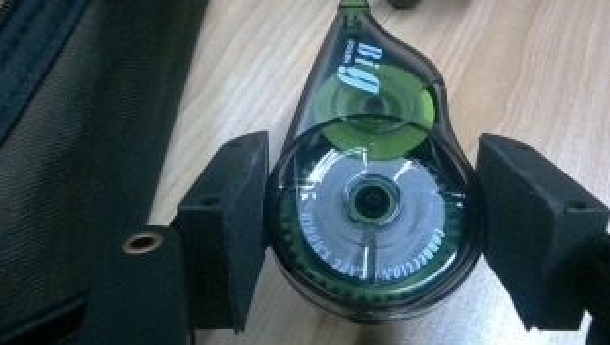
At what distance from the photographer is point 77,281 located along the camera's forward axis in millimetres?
101

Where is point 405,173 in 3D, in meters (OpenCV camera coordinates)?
(0.021, 0.000, 0.086)

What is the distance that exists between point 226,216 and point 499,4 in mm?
201

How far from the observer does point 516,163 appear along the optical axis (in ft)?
0.27

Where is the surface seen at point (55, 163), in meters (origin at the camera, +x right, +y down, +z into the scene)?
(-0.059, -0.002, 0.104)

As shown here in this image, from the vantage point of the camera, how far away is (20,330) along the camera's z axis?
0.213 feet

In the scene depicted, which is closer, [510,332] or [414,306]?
[414,306]

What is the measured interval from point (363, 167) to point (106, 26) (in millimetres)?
86

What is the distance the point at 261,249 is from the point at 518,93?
14.3cm

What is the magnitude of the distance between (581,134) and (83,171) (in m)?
0.18

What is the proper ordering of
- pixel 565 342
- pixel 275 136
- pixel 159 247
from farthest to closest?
pixel 275 136, pixel 565 342, pixel 159 247

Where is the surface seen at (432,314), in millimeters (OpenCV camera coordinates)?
(40, 45, 133)

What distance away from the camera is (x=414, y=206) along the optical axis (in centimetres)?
8.5

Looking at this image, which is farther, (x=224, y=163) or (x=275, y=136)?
(x=275, y=136)

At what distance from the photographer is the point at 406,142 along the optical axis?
8.8cm

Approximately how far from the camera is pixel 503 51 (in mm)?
192

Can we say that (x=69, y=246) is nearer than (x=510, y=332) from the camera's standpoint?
Yes

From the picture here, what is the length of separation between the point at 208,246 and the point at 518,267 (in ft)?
0.19

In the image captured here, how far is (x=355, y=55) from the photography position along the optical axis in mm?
98

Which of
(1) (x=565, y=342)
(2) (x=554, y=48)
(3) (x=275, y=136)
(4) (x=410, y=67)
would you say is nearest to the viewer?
(4) (x=410, y=67)

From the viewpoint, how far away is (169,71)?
16.5 cm

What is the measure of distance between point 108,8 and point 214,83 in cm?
6.8

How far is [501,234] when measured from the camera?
0.09 meters
